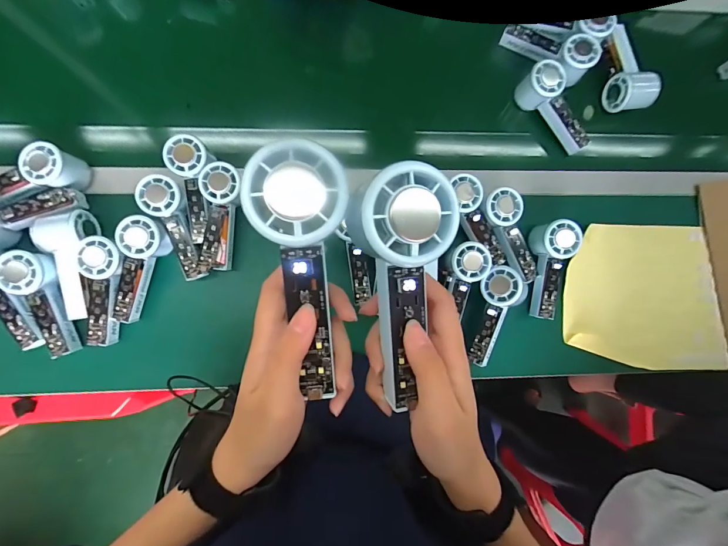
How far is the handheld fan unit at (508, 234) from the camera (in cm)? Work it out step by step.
Endpoints: (508, 187), (527, 283)
True size ≈ 15.0 cm
Size in the image = √((527 − 508)² + (283 − 187)²) = 98 px
Focal length ≈ 350 px
Distance from the camera = focal length × true size ÷ size in the image = 350 × 15.0 ÷ 98 = 53.6 cm
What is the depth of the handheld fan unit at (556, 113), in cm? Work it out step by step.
Endpoints: (523, 78), (589, 142)
True size ≈ 14.9 cm
Size in the image = √((589 − 523)² + (142 − 78)²) = 92 px
Distance from the camera = focal length × true size ÷ size in the image = 350 × 14.9 ÷ 92 = 56.7 cm
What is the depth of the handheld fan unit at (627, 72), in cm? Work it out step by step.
Endpoints: (620, 23), (615, 113)
True size ≈ 15.1 cm
Size in the image = √((620 − 615)² + (113 − 23)²) = 90 px
Distance from the camera = focal length × true size ÷ size in the image = 350 × 15.1 ÷ 90 = 58.7 cm
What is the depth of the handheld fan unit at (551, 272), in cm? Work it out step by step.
Endpoints: (565, 218), (530, 316)
True size ≈ 16.2 cm
Size in the image = √((565 − 530)² + (316 − 218)²) = 104 px
Distance from the camera = focal length × true size ÷ size in the image = 350 × 16.2 ÷ 104 = 54.5 cm
